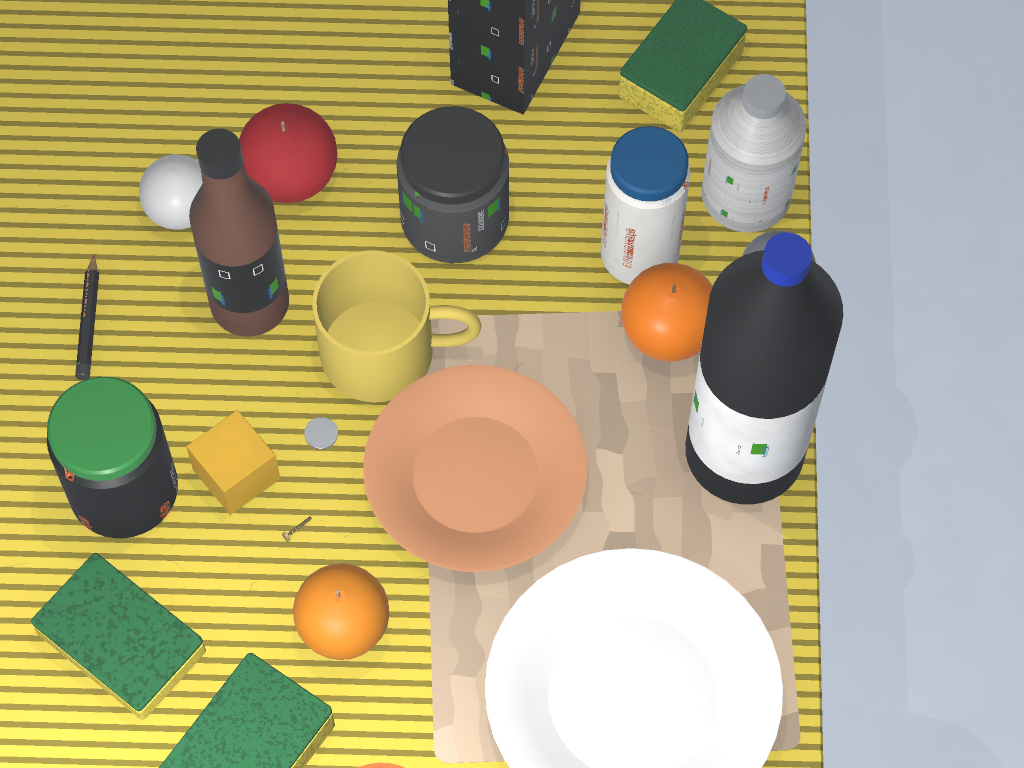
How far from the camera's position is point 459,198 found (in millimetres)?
1846

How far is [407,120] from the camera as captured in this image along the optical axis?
6.528 ft

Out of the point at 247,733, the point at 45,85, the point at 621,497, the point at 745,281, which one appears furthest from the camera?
the point at 45,85

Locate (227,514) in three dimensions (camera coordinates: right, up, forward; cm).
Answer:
(-20.6, -9.5, 185.3)

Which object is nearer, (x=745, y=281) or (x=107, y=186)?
(x=745, y=281)

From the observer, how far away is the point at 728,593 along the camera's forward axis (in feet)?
5.920

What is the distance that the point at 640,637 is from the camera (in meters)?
1.810

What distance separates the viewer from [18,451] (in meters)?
1.873

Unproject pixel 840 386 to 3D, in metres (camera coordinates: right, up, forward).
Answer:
(0.338, -0.003, 2.623)

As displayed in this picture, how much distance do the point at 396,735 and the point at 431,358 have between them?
29.0 cm

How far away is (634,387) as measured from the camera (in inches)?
74.60

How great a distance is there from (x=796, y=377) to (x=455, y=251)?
0.354m

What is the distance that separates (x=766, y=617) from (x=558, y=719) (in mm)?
168

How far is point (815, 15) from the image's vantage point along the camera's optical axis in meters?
2.809

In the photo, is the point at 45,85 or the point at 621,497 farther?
the point at 45,85

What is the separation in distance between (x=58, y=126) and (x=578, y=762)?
648 millimetres

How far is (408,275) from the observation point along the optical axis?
6.097 feet
